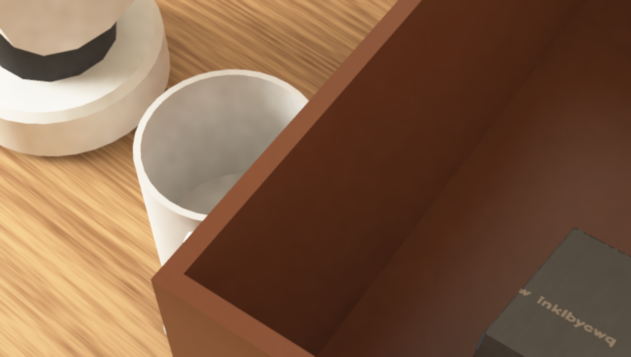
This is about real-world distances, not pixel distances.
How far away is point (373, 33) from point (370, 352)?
17.2cm

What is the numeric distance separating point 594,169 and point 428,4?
18.9 centimetres

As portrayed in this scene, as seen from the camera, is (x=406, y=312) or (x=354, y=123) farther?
(x=406, y=312)

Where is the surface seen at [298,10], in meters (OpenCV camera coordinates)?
(-0.010, -0.094, 0.625)

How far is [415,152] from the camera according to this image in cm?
47.8

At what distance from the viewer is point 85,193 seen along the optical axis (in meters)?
0.556

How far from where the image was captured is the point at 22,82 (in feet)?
1.814

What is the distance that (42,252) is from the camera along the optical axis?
0.537 m

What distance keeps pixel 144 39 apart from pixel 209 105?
0.079 meters

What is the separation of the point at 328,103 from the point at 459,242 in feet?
0.604

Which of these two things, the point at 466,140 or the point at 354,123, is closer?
the point at 354,123

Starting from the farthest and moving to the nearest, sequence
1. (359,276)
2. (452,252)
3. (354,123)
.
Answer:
(452,252)
(359,276)
(354,123)

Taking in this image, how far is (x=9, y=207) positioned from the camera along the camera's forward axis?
55.3 cm

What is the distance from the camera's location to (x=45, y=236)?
542 millimetres

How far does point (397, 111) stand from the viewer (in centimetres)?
43.2

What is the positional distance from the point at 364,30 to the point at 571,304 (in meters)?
0.246

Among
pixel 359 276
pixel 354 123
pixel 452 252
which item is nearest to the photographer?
pixel 354 123

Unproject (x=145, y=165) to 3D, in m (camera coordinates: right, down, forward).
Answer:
(-0.074, -0.006, 0.485)

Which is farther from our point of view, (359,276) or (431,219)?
(431,219)

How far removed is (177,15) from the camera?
624 millimetres

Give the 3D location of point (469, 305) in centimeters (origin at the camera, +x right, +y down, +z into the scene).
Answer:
(7.1, 5.8, 51.3)

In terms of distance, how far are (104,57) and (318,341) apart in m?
0.185

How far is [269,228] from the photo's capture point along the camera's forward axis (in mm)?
375
